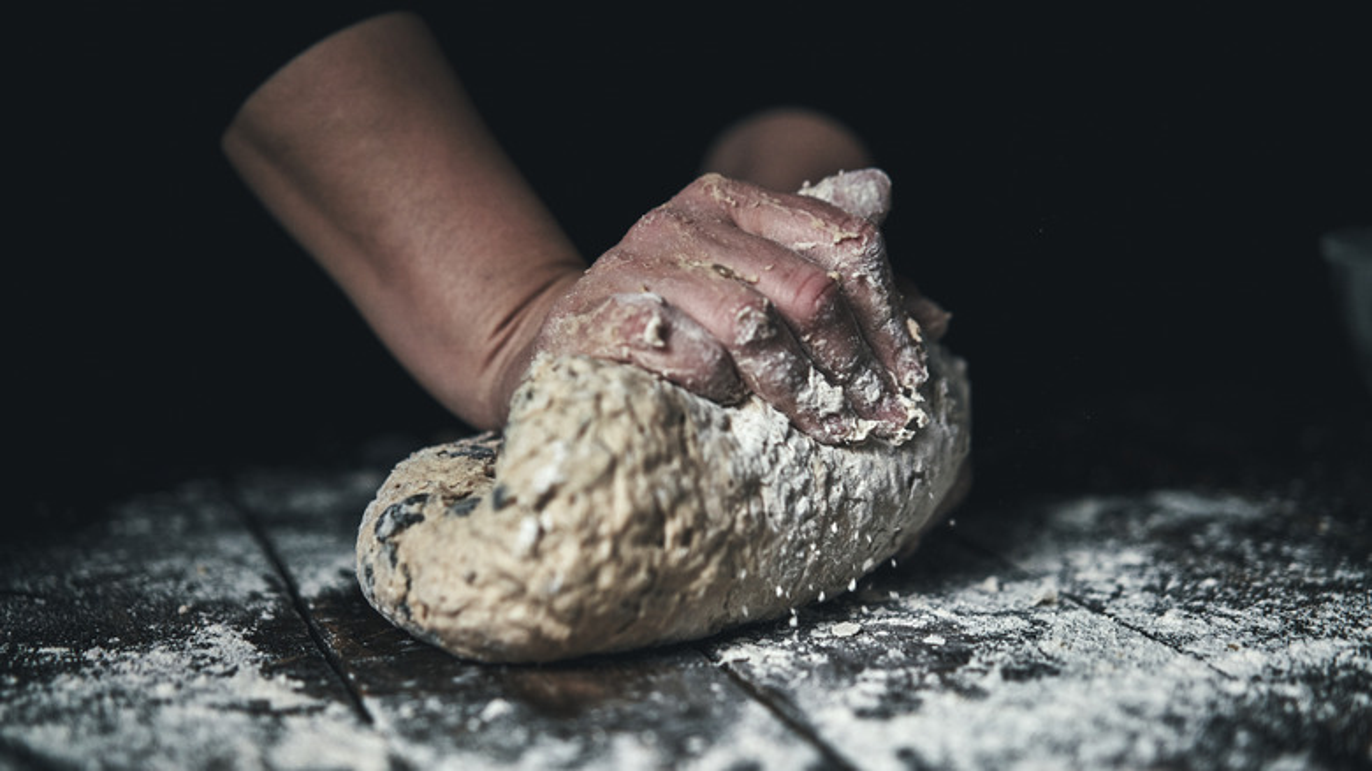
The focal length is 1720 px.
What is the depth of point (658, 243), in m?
0.676
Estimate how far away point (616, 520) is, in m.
0.600
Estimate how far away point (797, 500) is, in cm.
65.3
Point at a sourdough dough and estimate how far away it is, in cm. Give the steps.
Pixel: (642, 513)
Edges: (357, 560), (959, 465)
Apparent size = √((959 − 357)² + (560 − 465)²) = 609 px
Physical size ≈ 22.0 cm
Distance from the camera = focal length × physical size / apparent size = 1720 × 22.0 / 609 = 62.1 cm
